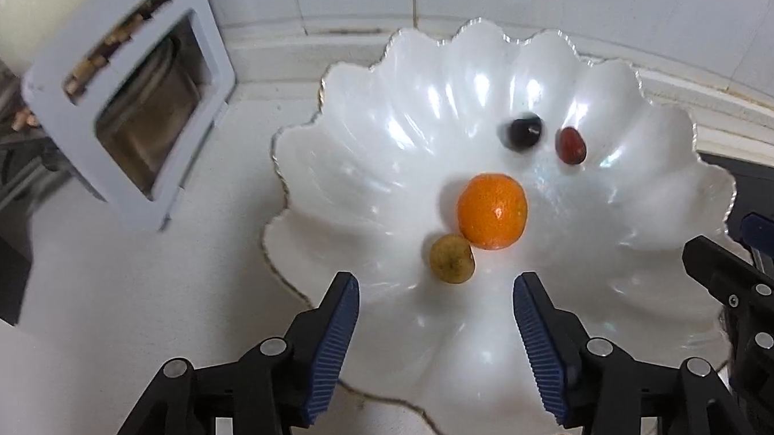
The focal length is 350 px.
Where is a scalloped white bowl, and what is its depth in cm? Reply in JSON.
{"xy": [374, 176], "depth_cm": 22.4}
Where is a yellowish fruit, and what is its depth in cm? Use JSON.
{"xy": [451, 254], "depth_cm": 18.7}
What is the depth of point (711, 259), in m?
0.110
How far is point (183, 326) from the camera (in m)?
0.180
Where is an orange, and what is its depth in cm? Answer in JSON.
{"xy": [492, 210], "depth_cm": 18.7}
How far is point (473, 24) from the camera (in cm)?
25.2
